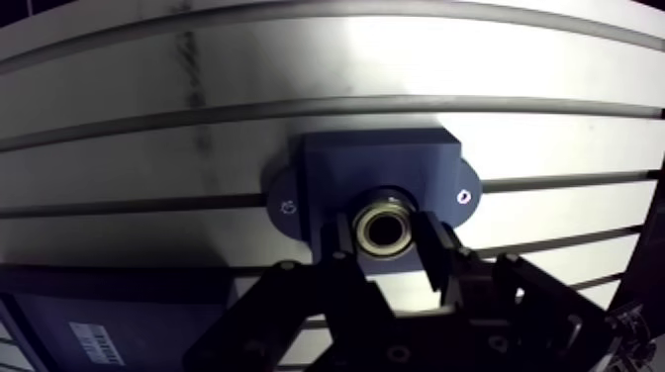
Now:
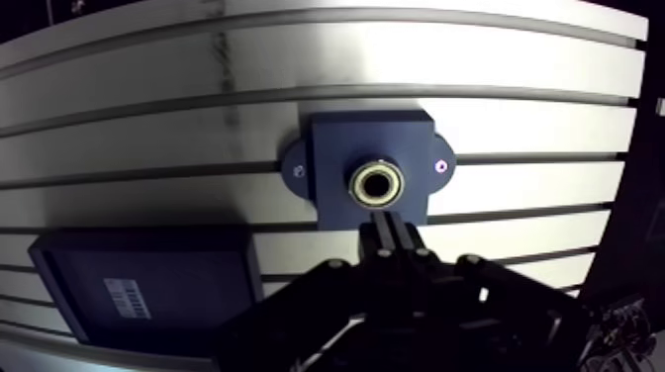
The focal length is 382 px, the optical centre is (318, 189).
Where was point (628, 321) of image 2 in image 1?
[629, 327]
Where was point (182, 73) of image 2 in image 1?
[141, 85]
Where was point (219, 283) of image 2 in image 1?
[197, 332]
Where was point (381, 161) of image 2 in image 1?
[391, 200]
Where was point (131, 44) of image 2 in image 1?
[81, 50]
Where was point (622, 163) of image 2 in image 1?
[655, 182]
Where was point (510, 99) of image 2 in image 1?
[542, 113]
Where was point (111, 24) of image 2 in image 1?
[58, 26]
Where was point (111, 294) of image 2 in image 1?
[79, 338]
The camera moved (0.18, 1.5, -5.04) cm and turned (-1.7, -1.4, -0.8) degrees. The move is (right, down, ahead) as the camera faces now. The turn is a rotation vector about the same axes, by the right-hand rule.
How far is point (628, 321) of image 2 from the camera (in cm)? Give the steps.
Same point in image 1: (629, 327)
Lens distortion: too large to triangulate
Depth ~ 158.7 cm
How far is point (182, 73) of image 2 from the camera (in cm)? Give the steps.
Same point in image 1: (141, 85)
Lens distortion: too large to triangulate
Depth ~ 22.8 cm
